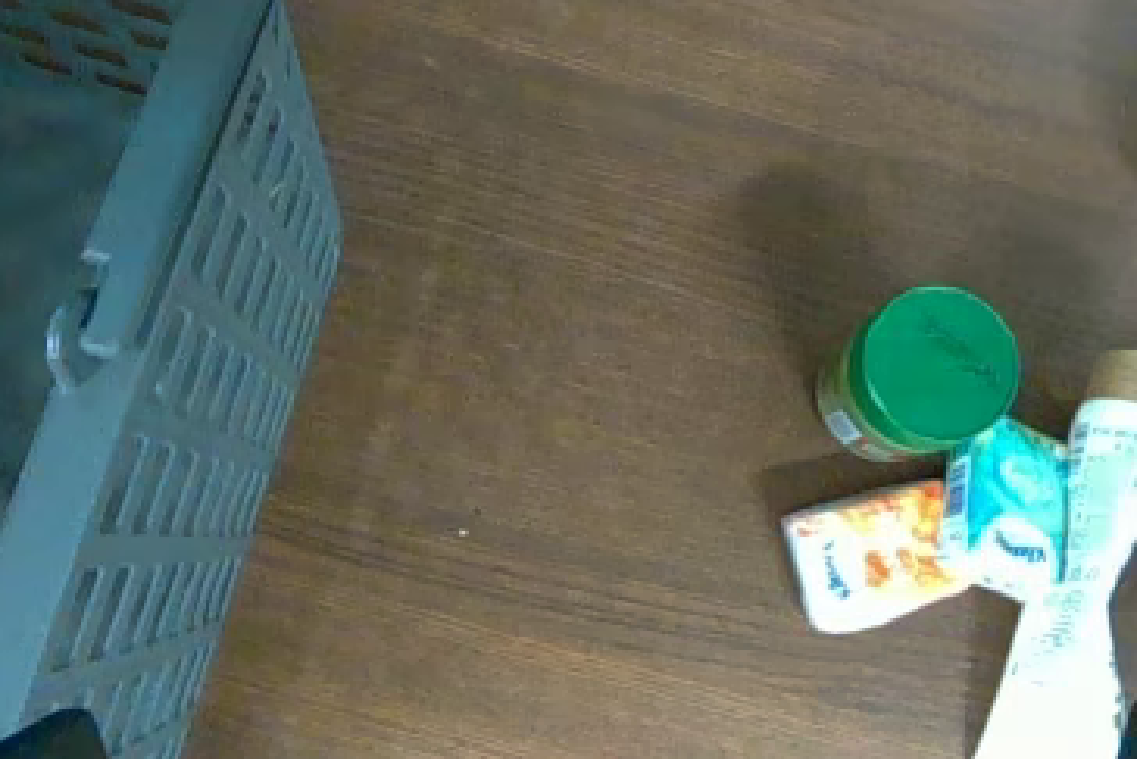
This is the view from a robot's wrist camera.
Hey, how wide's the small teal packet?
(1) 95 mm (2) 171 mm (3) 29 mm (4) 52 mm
4

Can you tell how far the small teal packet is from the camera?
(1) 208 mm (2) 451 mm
2

